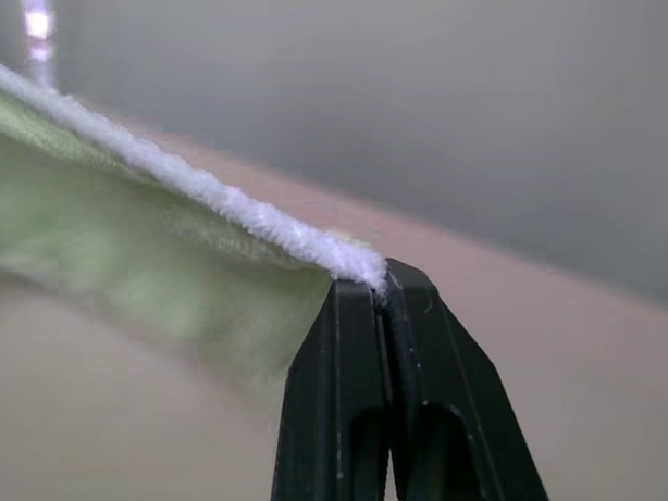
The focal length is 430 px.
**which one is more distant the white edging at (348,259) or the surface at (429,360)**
white edging at (348,259)

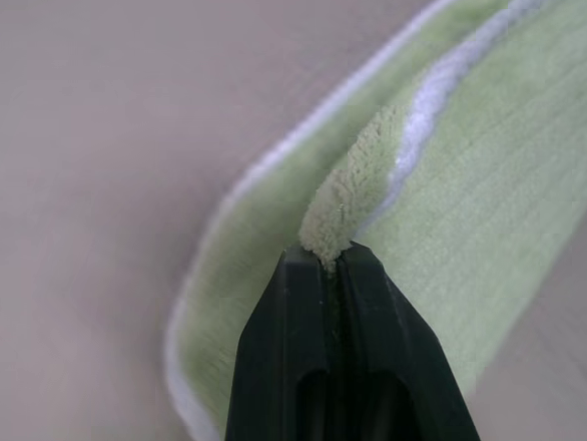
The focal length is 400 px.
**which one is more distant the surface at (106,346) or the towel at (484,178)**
surface at (106,346)

